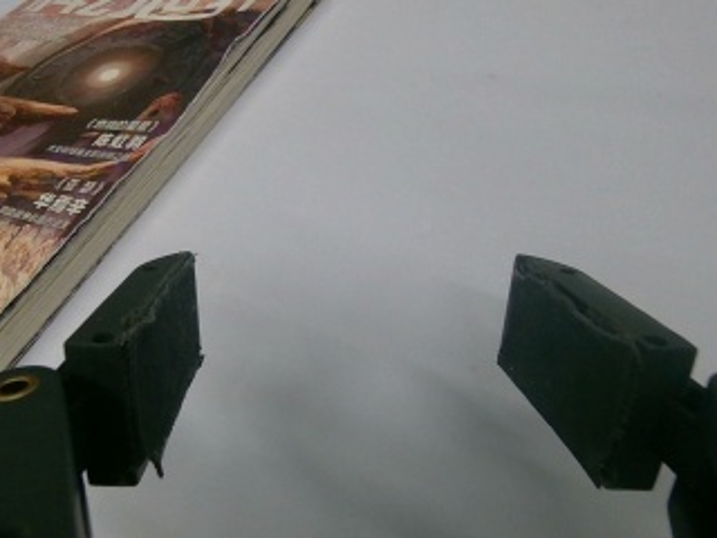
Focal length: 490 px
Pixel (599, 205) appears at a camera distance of 6.0 inches.
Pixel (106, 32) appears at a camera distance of 9.2 inches.
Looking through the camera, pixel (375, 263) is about 5.7 inches away.
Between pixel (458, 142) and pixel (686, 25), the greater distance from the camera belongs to pixel (686, 25).
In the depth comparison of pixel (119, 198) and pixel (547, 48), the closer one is pixel (119, 198).
